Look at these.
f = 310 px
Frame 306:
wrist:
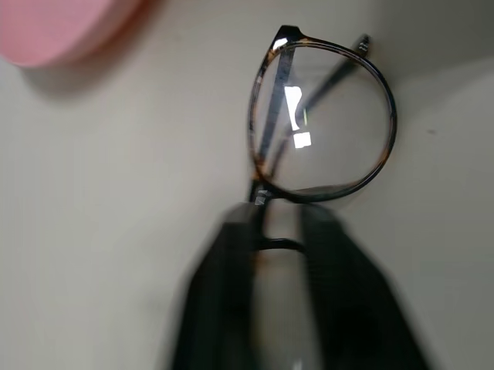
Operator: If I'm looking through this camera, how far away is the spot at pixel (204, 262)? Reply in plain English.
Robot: That's 7.4 cm.
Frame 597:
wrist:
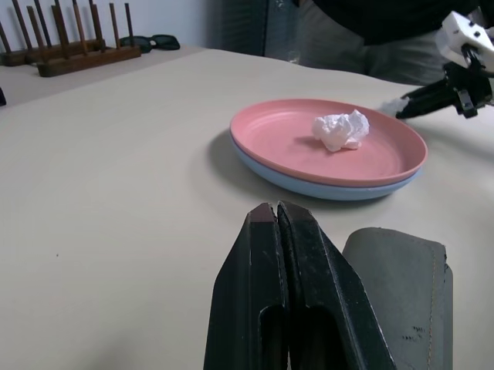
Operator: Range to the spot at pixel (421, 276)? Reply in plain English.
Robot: Roughly 14.8 cm from the viewpoint.
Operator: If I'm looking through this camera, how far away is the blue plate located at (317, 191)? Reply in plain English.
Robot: Roughly 23.5 cm from the viewpoint.
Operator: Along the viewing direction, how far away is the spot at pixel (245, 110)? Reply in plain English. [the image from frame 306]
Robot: Approximately 12.2 cm.
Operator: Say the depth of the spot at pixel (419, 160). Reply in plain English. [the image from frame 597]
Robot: I'd say 25.9 cm.
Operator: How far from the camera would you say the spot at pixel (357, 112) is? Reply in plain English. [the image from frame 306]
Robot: Roughly 10.5 cm.
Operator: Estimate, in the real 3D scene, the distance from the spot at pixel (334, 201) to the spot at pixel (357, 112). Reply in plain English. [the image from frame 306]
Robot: Estimated: 3.2 cm.
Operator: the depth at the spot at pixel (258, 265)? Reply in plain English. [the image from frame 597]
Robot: It's 6.5 cm away.
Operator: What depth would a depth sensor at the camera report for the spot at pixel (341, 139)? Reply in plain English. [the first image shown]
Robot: Depth: 10.7 cm.
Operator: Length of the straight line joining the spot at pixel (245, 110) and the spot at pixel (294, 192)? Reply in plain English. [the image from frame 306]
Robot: ~3.9 cm
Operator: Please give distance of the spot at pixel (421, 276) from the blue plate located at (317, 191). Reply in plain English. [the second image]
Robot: approx 10.2 cm
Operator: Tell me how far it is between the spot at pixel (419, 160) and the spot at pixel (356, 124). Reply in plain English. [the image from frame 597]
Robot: Around 7.1 cm.
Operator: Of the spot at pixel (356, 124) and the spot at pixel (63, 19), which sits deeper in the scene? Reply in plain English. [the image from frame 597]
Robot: The spot at pixel (63, 19) is further.
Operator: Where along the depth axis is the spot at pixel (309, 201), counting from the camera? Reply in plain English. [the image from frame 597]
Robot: Its depth is about 24.2 cm.
